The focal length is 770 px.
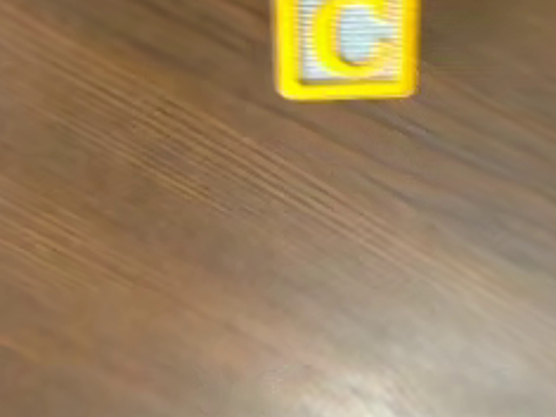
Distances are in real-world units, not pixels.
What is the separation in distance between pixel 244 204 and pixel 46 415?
9.7 cm

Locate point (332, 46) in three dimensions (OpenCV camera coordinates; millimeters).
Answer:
(12, -35, 166)

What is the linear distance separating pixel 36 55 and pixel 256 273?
0.085m

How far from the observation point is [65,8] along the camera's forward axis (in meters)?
0.192

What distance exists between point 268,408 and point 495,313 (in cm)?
7.6

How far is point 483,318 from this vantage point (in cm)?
22.9

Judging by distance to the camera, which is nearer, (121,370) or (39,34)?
(39,34)

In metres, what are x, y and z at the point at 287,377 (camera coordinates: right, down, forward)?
(0.003, 0.052, 0.238)

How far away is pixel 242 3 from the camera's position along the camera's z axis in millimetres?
192

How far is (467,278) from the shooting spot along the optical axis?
0.224 meters

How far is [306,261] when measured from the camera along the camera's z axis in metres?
0.222

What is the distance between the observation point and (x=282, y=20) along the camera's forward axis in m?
0.164

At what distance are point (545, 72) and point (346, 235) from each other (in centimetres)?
6.9

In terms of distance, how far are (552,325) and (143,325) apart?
12.2 cm

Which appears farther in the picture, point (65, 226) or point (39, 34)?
point (65, 226)

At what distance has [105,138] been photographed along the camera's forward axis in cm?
20.7

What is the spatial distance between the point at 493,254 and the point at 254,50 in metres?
0.090

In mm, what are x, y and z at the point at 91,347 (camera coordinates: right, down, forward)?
(-56, 42, 234)

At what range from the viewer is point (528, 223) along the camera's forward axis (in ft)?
0.710

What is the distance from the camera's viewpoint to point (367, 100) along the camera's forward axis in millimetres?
202
